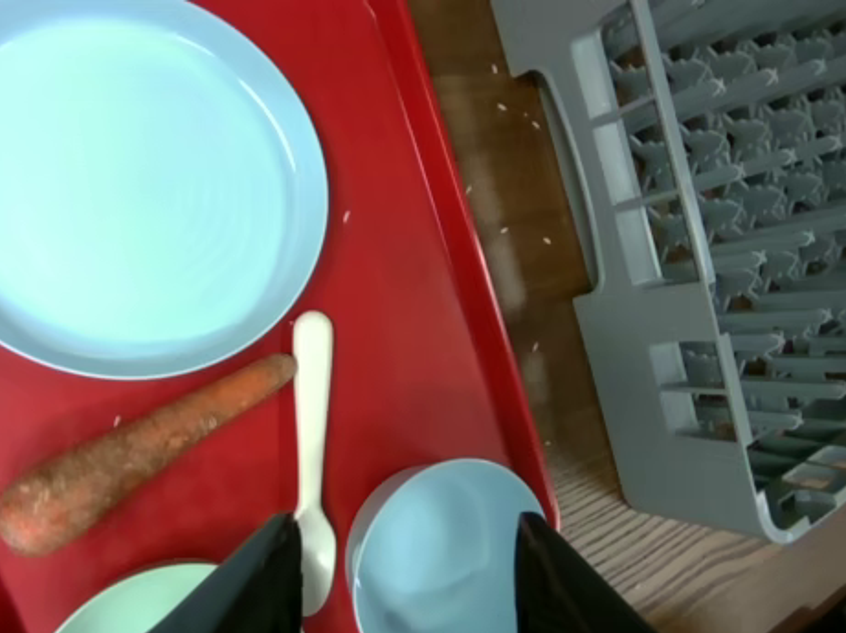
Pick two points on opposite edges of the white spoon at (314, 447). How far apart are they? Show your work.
Physical span ≈ 16.2 cm
Endpoints: (313, 312), (316, 611)
Span in the image = √((316 − 313)² + (611 − 312)²) = 299 px
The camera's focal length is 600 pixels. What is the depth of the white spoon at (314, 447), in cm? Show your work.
Depth = focal length × physical span / span in the image = 600 × 16.2 / 299 = 32.5 cm
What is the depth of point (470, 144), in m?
0.379
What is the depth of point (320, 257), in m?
0.333
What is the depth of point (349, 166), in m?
0.342
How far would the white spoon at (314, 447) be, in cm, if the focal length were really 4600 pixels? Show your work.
Depth = focal length × physical span / span in the image = 4600 × 16.2 / 299 = 249.2 cm
